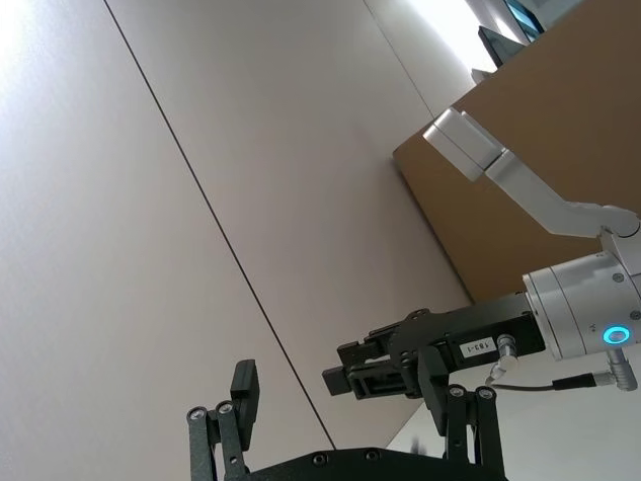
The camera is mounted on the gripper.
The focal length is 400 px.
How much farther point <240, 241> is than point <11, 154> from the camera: 6.5 in.
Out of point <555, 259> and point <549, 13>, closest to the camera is point <555, 259>.
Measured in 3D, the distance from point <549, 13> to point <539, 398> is 147.1 in.
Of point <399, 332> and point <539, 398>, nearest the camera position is point <399, 332>.
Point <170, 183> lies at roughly 24.1 in from the camera.
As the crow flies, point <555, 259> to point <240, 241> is 25.6 in.
